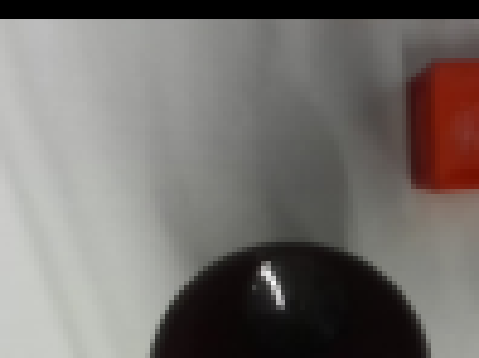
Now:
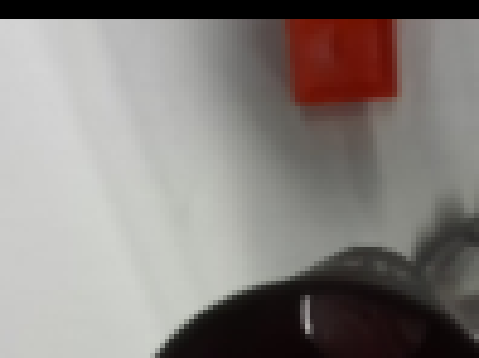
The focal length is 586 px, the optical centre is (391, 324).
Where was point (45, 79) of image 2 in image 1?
[123, 157]
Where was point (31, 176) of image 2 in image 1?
[94, 268]
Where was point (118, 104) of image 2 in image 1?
[206, 186]
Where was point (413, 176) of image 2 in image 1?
out of view
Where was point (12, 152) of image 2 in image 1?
[74, 240]
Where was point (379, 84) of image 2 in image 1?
out of view
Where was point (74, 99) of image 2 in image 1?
[155, 180]
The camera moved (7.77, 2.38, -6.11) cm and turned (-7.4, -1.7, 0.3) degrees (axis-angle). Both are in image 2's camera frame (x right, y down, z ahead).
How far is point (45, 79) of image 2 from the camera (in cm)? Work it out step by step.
Match in image 1: (123, 157)
Lens distortion: small
Corrected for the turn = (123, 157) rotated by (7.4, 1.7, -0.3) degrees = (131, 76)
Shift in x = 131 - 45 = 86 px
Pixels from centre = 131 - 391 = -260 px
Depth = (focal length · move right - pixels from centre · move ahead) / shift = (586 · 7.77 - (-260) · (-6.11)) / 86 = (4553.22 - 1588.6) / 86 = 2964.62 / 86 = 34.5 cm
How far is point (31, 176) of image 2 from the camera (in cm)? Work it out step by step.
Match in image 1: (94, 268)
Lens distortion: small
Corrected for the turn = (94, 268) rotated by (7.4, 1.7, -0.3) degrees = (109, 193)
Shift in x = 109 - 31 = 78 px
Pixels from centre = 109 - 391 = -282 px
Depth = (focal length · move right - pixels from centre · move ahead) / shift = (586 · 7.77 - (-282) · (-6.11)) / 78 = (4553.22 - 1723.02) / 78 = 2830.2 / 78 = 36.3 cm
